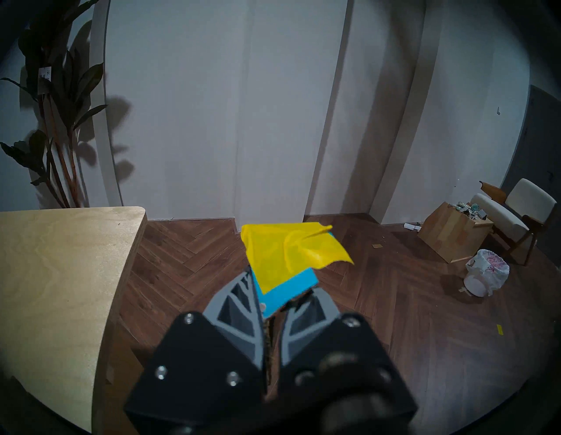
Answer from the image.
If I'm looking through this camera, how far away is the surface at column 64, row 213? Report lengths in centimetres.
25
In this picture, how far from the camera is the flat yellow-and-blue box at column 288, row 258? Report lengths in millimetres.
103
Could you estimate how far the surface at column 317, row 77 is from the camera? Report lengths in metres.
1.12
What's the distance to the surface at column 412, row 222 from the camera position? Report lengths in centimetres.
202
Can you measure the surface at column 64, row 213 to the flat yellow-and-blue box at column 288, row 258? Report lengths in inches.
13
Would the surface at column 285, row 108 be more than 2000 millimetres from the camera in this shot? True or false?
False.
